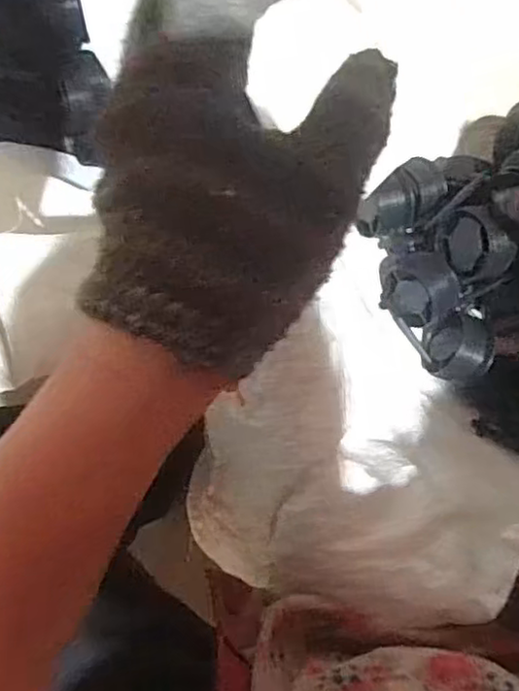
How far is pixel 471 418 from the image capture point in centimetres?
57.0

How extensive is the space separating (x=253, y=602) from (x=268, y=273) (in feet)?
1.065

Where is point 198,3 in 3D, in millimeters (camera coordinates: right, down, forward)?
(-17, -95, 189)

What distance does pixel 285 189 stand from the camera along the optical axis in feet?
0.585

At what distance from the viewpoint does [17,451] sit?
0.669ft

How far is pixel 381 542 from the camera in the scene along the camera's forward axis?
0.430m

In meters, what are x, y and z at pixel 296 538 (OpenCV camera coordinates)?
(0.025, 0.127, 0.446)

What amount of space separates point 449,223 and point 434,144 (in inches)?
4.59

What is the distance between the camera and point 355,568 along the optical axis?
430mm

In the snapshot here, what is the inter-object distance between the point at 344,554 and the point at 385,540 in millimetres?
28

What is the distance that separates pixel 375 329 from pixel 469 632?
0.238 metres

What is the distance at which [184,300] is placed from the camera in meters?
0.176

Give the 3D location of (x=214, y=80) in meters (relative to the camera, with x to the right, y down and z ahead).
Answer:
(-0.012, -0.071, 0.181)

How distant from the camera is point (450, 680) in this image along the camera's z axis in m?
0.377

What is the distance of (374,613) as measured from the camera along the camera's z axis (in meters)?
0.438

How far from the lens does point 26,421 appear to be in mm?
205

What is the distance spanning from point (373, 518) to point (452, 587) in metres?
0.064

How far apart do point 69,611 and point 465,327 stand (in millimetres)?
415
